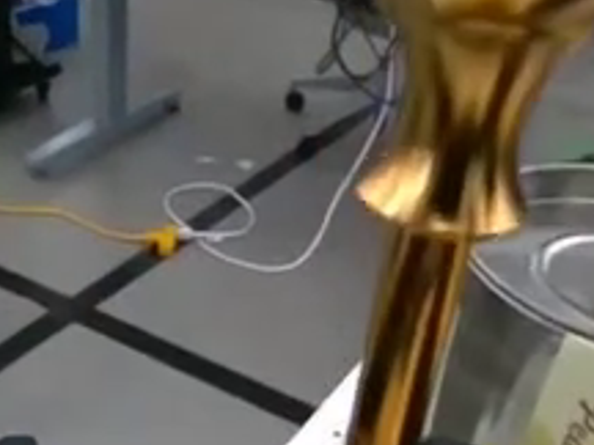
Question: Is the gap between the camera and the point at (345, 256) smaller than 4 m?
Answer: Yes

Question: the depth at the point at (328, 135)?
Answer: Around 2.95 m

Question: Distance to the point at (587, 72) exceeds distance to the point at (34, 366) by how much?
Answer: Around 1.95 m

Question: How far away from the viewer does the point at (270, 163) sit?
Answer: Around 2.74 m

